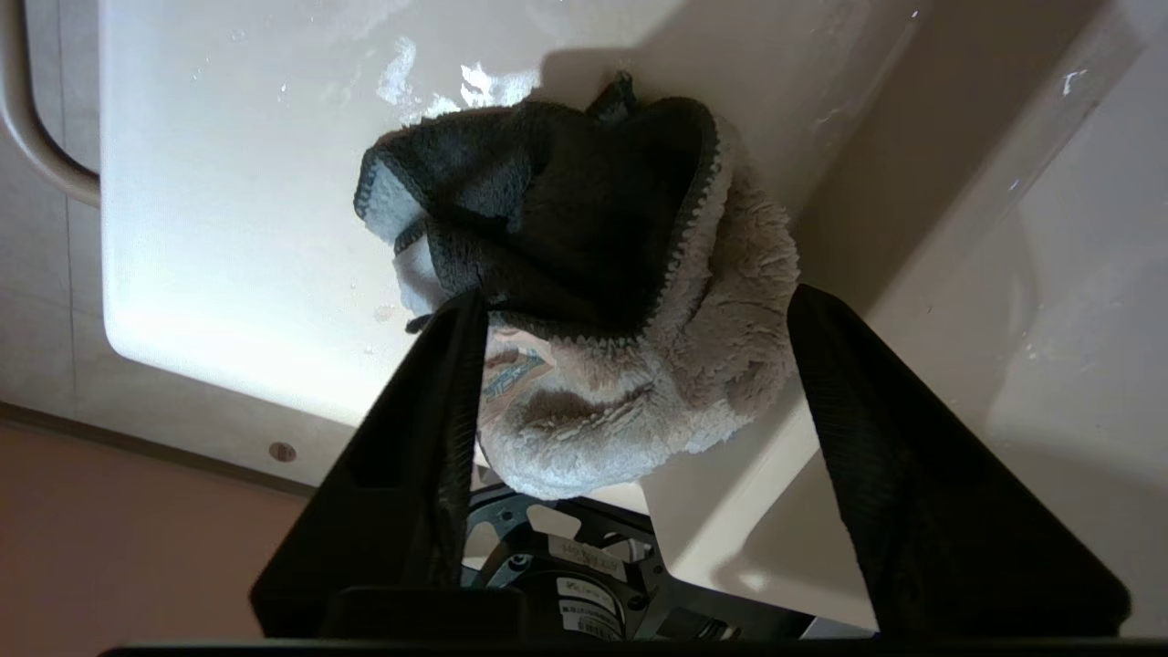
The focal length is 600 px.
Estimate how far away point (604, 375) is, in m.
0.155
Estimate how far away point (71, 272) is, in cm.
115.4
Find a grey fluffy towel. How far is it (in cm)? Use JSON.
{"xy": [594, 213], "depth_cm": 16.7}
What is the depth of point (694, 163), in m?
0.161
